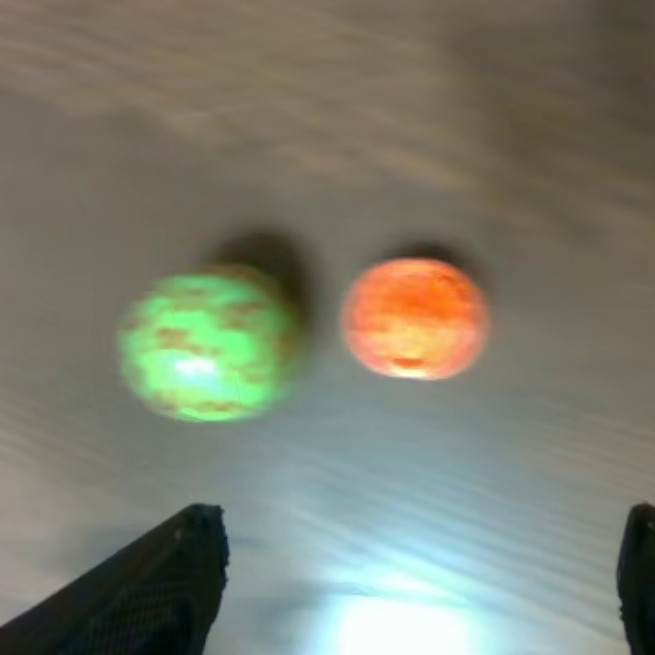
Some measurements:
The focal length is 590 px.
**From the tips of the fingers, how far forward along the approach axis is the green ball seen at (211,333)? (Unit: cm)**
12.6

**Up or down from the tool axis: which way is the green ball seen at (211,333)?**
down

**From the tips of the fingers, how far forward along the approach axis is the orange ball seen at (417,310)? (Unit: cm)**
15.9

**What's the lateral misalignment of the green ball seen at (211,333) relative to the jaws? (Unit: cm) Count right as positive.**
-7.4

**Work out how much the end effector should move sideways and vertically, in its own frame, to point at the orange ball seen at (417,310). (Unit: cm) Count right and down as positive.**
(0.3, 3.2)

